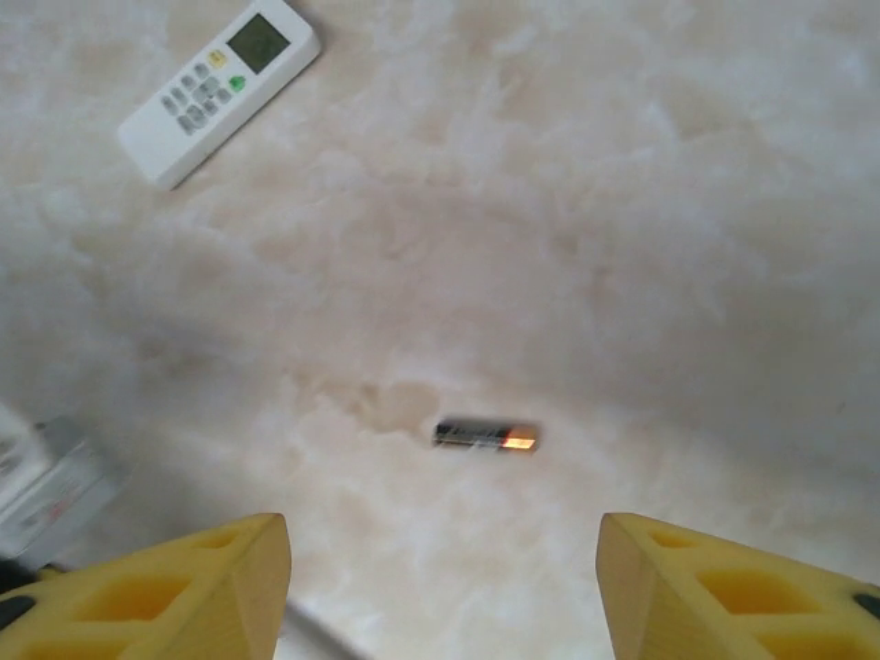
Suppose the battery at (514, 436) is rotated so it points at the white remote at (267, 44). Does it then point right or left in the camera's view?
Left
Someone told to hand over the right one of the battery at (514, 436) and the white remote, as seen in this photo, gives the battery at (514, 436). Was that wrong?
No
